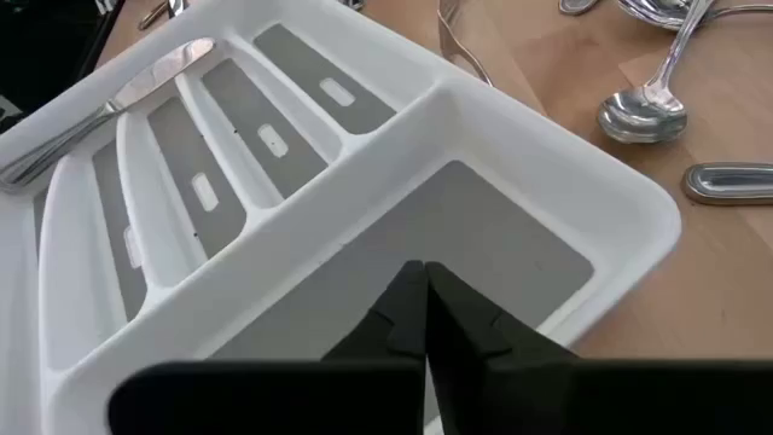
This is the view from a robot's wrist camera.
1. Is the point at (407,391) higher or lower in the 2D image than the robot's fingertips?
Lower
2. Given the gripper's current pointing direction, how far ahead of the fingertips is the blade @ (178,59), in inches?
11.1 inches
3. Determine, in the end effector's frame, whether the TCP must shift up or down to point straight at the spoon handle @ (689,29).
Up
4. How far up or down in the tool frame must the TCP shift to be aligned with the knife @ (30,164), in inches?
Down 0.8 inches
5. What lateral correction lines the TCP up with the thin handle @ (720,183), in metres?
Right 0.141 metres
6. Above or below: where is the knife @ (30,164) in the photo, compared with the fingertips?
Above
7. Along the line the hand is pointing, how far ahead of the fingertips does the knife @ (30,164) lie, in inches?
9.3 inches
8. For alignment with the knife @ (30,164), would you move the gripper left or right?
Left
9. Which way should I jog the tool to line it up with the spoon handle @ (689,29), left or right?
Right
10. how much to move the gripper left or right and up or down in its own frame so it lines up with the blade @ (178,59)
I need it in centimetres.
Left 19.8 centimetres; up 6.4 centimetres
